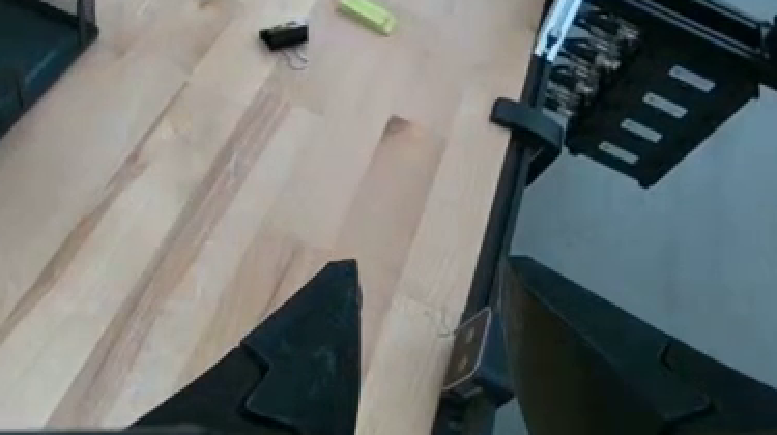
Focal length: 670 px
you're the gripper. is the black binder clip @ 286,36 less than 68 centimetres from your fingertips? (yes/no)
Yes.
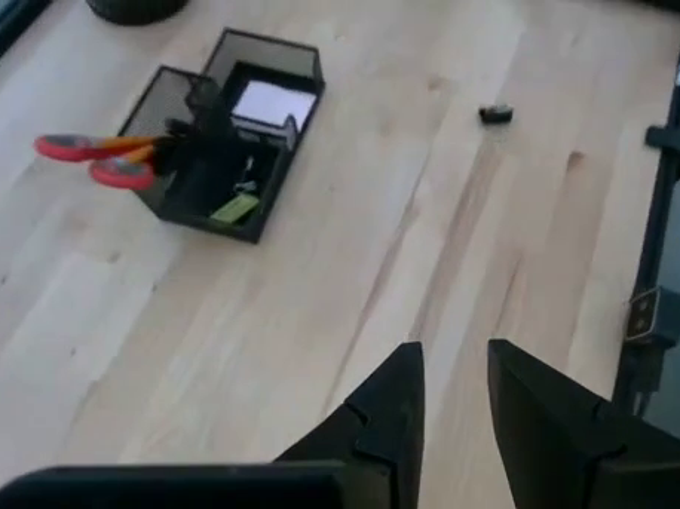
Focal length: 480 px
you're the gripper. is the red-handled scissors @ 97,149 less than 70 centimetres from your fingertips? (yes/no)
Yes.
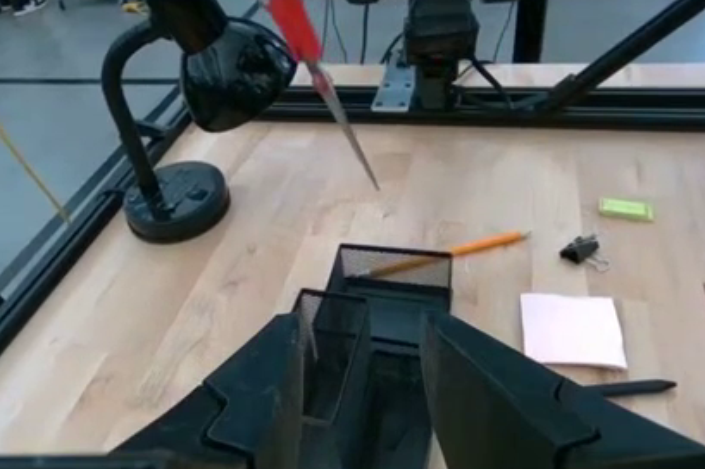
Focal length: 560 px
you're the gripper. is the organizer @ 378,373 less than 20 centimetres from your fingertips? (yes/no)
No.
